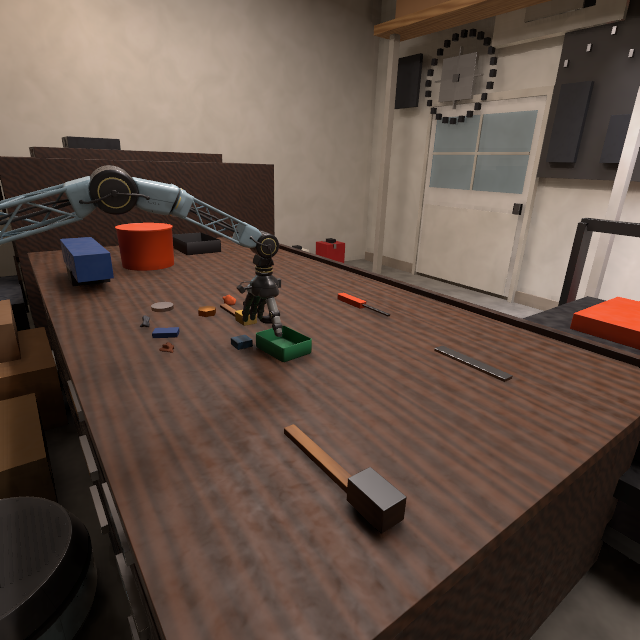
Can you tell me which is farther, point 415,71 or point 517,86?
point 415,71

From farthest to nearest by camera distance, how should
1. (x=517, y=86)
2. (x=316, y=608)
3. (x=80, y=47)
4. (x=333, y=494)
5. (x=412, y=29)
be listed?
(x=412, y=29)
(x=517, y=86)
(x=80, y=47)
(x=333, y=494)
(x=316, y=608)

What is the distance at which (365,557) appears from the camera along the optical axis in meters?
0.714

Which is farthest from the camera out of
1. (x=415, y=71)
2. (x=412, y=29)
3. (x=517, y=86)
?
(x=415, y=71)

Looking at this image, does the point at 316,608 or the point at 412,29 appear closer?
the point at 316,608

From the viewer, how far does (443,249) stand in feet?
18.155

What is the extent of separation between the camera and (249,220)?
4.032m

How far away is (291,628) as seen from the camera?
60.1cm

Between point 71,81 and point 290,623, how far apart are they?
496.7 cm

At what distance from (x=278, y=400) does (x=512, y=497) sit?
2.033 feet

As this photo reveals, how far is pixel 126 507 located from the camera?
801mm

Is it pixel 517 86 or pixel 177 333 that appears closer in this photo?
pixel 177 333

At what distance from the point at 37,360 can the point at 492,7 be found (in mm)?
4964

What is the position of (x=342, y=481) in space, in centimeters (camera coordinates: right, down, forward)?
(4.6, 33.2, 85.8)

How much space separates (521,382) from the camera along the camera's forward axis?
51.86 inches

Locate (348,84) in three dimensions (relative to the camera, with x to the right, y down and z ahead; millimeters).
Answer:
(398, -3287, 5821)

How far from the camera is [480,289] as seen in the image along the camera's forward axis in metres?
5.226

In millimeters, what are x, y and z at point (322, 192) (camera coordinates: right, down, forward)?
(37, -1866, 6103)

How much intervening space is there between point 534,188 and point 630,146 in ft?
3.734

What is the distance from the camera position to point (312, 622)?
0.610m

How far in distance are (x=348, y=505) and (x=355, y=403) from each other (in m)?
0.378

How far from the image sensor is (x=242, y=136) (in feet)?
16.926

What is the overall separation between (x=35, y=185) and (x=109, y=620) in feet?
9.321
